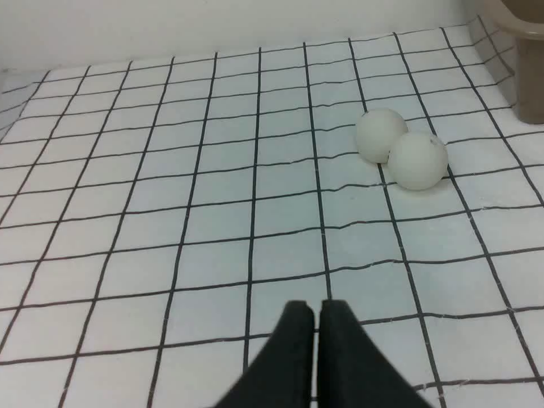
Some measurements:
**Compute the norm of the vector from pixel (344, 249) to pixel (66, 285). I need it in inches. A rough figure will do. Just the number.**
7

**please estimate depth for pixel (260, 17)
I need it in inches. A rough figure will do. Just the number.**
21

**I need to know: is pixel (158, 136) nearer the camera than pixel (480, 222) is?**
no

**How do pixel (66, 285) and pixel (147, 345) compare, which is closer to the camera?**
pixel (147, 345)

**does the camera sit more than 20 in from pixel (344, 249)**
no

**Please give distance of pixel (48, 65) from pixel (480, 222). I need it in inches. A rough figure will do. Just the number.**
20

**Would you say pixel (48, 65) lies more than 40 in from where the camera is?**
no

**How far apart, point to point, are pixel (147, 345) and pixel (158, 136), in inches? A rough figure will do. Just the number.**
9

